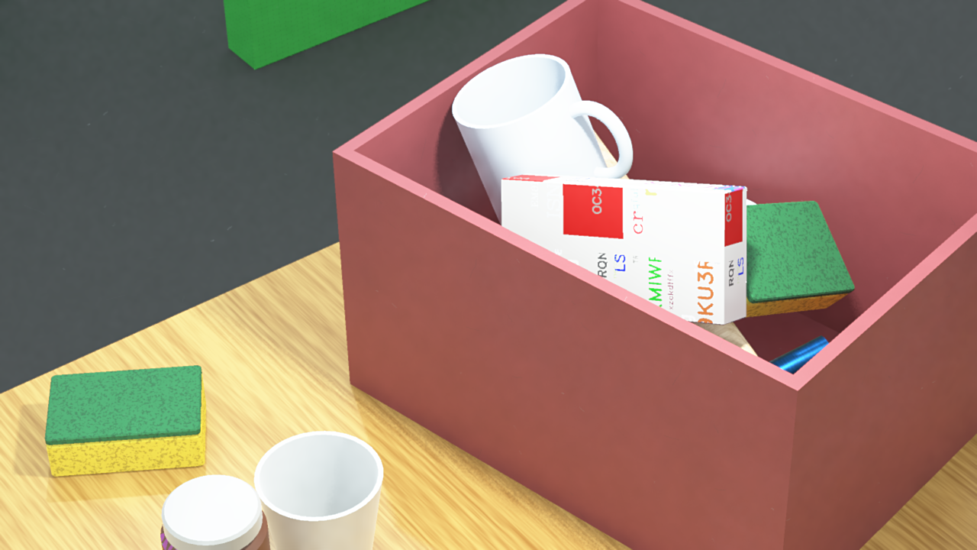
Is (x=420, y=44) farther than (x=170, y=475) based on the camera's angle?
Yes

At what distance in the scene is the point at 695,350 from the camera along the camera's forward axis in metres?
1.411

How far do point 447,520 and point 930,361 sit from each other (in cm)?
36.1

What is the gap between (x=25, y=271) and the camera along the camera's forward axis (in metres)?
3.137

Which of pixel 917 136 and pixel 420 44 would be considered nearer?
pixel 917 136

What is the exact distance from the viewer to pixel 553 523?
158.7 cm

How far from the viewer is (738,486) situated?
4.758ft

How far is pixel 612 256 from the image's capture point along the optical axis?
152.8 cm

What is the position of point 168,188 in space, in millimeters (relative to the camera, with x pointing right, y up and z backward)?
(-477, 129, -3287)

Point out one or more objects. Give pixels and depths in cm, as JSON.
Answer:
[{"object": "sponge", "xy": [791, 260], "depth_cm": 157.3}]

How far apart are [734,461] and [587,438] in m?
0.133

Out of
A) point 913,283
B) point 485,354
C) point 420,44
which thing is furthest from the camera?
point 420,44

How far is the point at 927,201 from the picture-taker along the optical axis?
63.48 inches

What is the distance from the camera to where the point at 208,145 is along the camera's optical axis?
11.063ft

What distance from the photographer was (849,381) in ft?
4.668

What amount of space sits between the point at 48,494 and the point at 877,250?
0.644 m

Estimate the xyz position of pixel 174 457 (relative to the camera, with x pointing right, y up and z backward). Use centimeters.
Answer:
(-23.2, -13.5, -163.1)

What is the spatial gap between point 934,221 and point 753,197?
6.57 inches
